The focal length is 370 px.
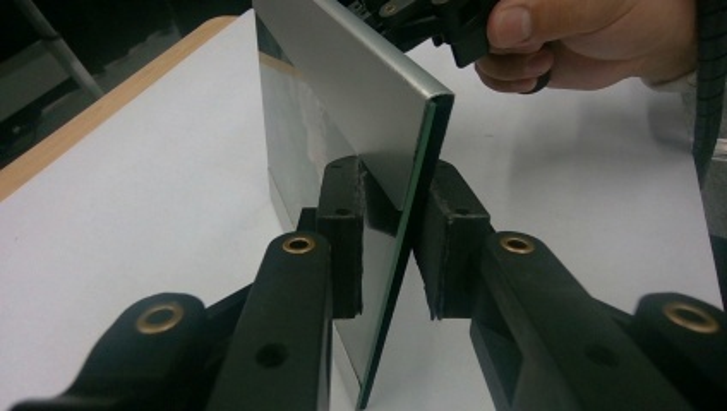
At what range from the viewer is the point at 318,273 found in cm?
6.8

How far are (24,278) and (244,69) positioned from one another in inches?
11.09

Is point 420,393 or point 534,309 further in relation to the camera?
point 420,393

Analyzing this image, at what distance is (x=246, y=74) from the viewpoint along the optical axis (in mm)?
412

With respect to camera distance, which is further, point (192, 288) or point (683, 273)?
point (192, 288)

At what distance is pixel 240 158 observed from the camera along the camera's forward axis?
313mm

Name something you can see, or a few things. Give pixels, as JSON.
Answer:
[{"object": "mirror", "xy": [360, 110]}]

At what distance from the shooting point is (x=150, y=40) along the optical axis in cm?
189.5

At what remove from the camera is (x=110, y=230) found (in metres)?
0.278

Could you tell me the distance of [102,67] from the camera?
5.893 feet

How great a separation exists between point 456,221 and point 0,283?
33.0 cm

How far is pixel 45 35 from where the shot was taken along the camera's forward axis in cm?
130.4

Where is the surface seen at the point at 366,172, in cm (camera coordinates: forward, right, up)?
(10.1, 0.1, 0.9)

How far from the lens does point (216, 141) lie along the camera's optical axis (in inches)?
13.12

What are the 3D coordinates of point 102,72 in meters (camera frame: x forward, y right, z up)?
(1.809, -1.283, 0.654)

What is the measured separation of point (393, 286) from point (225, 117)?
0.313 meters

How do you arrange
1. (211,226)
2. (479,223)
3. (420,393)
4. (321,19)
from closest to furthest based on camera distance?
(479,223) → (321,19) → (420,393) → (211,226)

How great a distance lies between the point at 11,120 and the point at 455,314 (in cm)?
210.3
